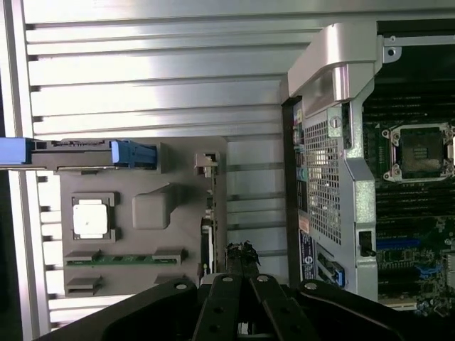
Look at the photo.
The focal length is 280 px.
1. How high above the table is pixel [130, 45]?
0 millimeters
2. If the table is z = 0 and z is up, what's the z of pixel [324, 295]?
281 millimeters
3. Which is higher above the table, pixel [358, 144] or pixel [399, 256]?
pixel [358, 144]
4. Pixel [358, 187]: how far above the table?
169 millimeters
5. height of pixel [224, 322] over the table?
300 millimeters
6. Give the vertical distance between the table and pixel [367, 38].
168 millimeters
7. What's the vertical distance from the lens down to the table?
376 millimeters
